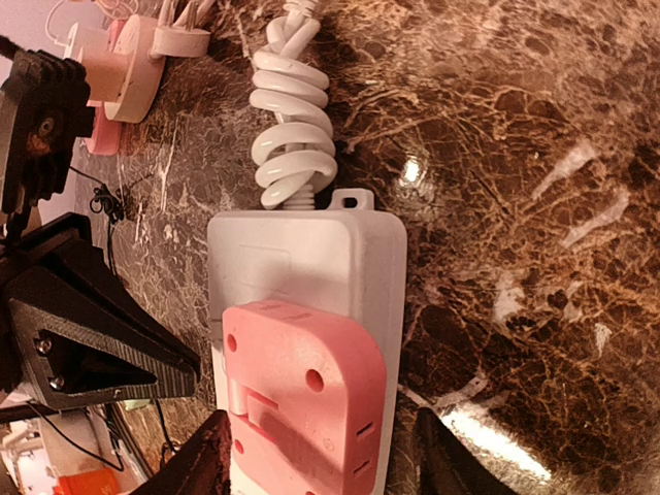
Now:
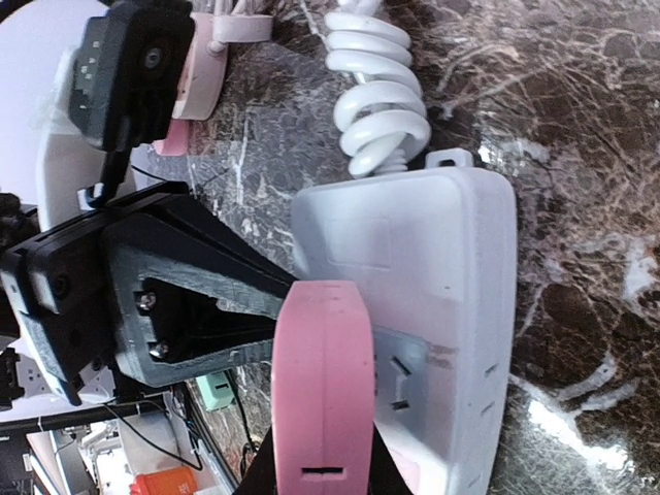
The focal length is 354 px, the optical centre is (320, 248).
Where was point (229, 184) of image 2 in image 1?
[154, 189]
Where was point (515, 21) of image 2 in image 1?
[421, 70]
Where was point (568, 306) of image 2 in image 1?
[444, 325]
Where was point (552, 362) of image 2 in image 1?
[430, 373]
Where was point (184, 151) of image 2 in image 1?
[115, 151]
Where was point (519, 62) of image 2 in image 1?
[418, 108]
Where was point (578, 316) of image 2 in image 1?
[452, 334]
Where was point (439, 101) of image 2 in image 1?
[345, 136]
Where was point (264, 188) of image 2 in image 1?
[186, 197]
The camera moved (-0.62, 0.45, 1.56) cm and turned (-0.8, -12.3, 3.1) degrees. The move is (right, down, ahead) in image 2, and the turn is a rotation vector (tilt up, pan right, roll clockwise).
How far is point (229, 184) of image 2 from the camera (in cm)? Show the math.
Match in image 1: (154, 189)
Lens distortion: too large to triangulate
Depth ≈ 26.4 cm
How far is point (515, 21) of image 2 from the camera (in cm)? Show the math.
Match in image 1: (421, 70)
Lens distortion: too large to triangulate
Depth ≈ 8.0 cm
